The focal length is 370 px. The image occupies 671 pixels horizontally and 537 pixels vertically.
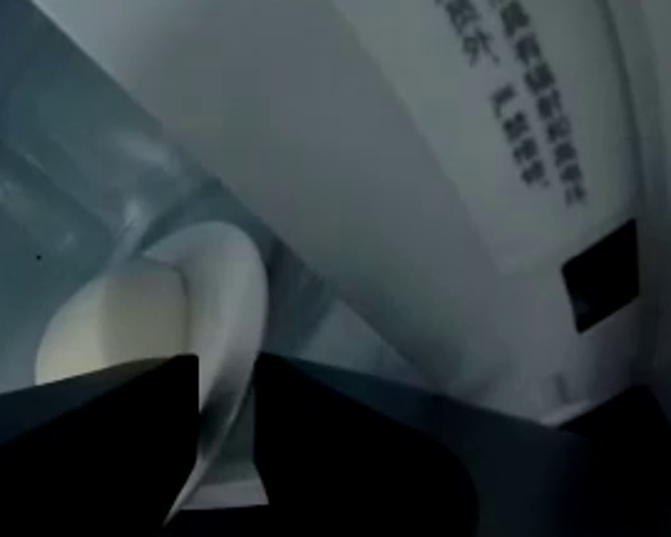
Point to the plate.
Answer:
(219, 287)

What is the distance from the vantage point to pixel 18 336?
225mm

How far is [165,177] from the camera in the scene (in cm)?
30.9

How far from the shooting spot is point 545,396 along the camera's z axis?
74 millimetres

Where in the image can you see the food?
[103,336]

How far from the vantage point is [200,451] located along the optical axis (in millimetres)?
109

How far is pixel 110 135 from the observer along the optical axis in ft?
0.921

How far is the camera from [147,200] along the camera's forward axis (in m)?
0.317

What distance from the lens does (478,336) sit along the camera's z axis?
5.6cm
